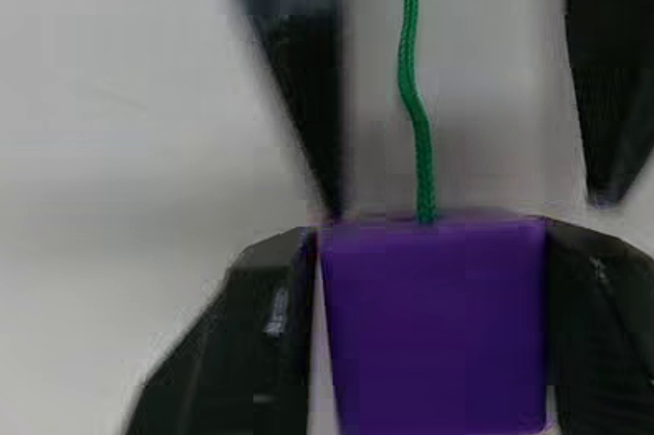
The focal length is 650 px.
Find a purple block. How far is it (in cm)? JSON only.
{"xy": [437, 326], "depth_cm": 8.5}
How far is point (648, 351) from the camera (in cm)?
6.3
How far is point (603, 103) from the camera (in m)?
0.085
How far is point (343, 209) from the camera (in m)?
0.087
